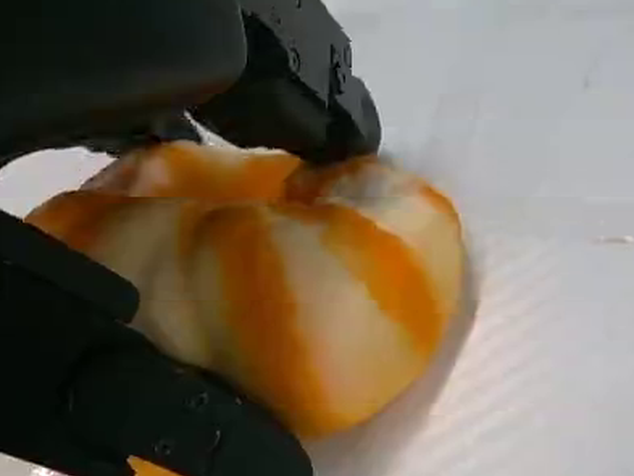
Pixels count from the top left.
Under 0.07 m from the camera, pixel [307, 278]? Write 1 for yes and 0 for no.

0

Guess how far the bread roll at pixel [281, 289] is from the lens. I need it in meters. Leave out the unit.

0.125

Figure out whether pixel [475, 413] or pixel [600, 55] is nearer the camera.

pixel [475, 413]

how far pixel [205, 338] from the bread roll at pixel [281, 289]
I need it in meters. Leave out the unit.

0.018

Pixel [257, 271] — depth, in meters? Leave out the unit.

0.125

